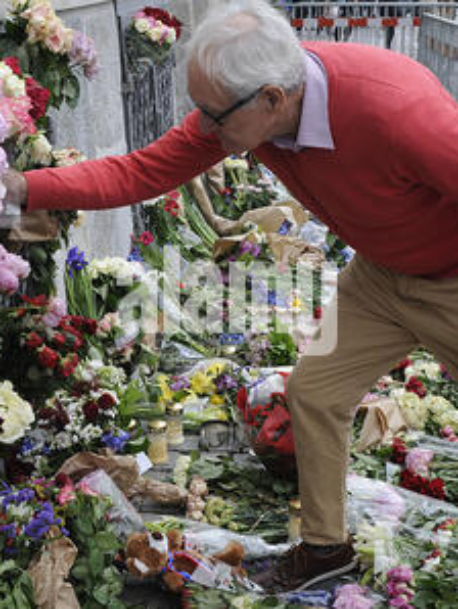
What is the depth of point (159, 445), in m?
4.34
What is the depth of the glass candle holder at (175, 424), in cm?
451.6
